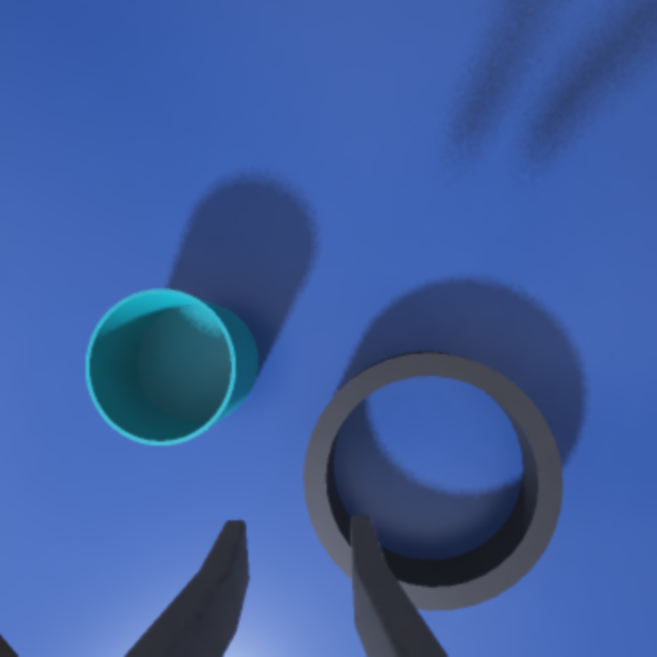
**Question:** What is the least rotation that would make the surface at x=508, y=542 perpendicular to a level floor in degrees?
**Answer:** Approx. 1°.

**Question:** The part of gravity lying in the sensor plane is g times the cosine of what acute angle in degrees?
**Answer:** Approx. 83°.

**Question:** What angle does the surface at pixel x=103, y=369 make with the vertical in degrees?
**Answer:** Approx. 3°.

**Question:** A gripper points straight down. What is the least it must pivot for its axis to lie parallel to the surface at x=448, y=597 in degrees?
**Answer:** Approx. 90°.

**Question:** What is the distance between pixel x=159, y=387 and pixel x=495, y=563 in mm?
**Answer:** Approx. 146 mm.

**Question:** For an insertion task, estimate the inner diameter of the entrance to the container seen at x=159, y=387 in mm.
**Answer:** Approx. 52 mm.

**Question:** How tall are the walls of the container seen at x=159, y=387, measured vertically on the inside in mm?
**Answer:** Approx. 32 mm.

